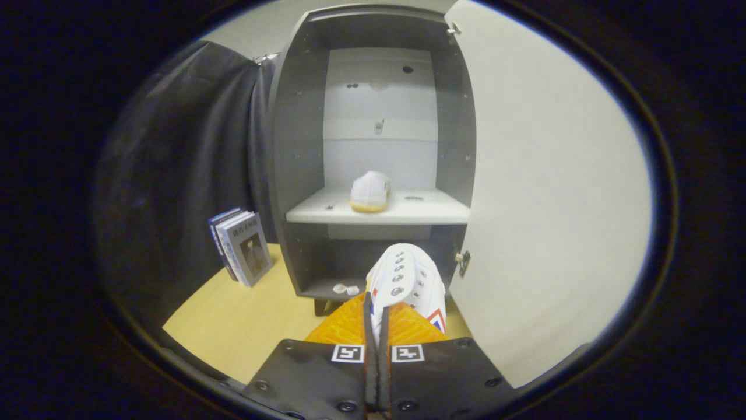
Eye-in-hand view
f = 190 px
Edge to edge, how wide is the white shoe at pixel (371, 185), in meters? 0.065 m
